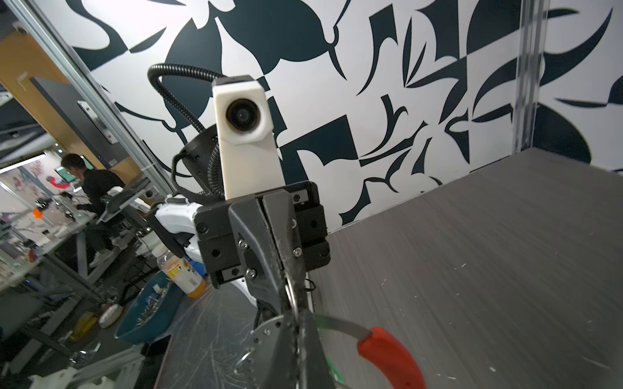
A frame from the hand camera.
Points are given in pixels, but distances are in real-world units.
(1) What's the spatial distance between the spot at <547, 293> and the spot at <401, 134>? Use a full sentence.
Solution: The vector from the spot at <547, 293> to the spot at <401, 134> has a length of 0.442 m.
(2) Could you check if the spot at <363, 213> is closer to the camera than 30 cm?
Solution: No.
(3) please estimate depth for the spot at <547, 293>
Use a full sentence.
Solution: From the viewpoint of this photo, the spot at <547, 293> is 0.365 m away.
